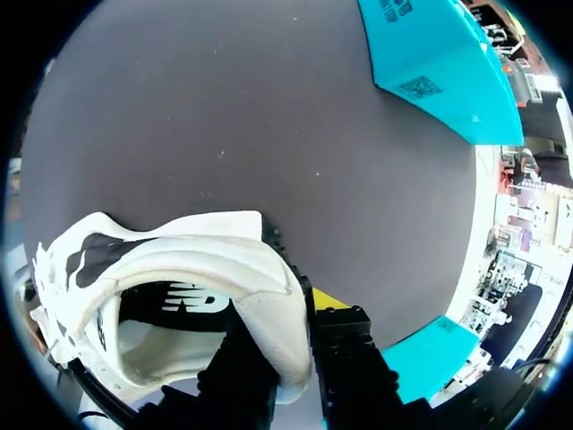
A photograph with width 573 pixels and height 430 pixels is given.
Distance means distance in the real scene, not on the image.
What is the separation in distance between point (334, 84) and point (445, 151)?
212 millimetres

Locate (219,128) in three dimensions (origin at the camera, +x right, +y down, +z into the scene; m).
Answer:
(-0.065, -0.076, 0.132)

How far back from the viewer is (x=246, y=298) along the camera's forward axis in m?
0.068

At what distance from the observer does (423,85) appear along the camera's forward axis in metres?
0.130

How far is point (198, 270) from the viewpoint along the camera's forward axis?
0.237 ft

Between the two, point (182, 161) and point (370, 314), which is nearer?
point (182, 161)

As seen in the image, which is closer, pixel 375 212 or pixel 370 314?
pixel 375 212

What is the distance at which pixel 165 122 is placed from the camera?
0.377ft

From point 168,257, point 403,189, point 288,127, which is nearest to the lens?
point 168,257

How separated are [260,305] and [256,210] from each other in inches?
3.88

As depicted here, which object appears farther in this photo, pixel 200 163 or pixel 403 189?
pixel 403 189

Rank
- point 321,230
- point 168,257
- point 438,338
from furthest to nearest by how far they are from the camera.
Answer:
point 438,338 > point 321,230 > point 168,257

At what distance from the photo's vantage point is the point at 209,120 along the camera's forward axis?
0.128m

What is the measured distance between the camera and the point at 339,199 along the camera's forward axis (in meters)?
0.177

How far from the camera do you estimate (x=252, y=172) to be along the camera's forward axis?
0.148 metres

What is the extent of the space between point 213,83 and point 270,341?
0.188m

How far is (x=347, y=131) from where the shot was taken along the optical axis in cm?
16.5

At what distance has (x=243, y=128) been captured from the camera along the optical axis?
138mm

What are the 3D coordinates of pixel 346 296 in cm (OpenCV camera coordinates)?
(5.5, 8.8, 20.3)

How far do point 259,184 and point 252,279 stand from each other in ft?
0.314

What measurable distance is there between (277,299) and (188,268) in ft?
0.138

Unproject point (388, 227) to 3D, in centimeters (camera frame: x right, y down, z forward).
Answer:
(10.4, 0.8, 20.3)

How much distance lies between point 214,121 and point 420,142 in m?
0.243
